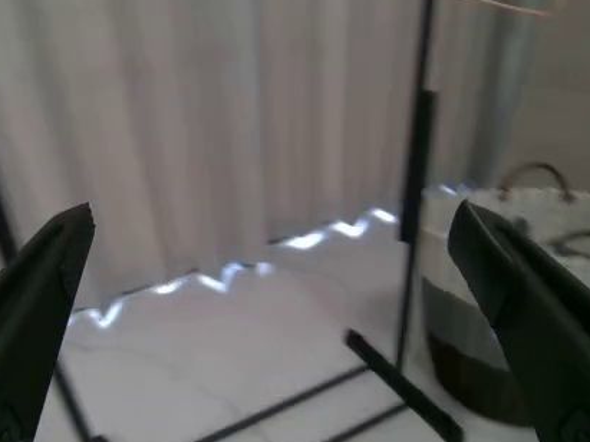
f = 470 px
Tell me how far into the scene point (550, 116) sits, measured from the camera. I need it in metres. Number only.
1.67
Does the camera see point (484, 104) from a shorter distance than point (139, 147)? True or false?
False
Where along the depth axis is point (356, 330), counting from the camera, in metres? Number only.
1.41
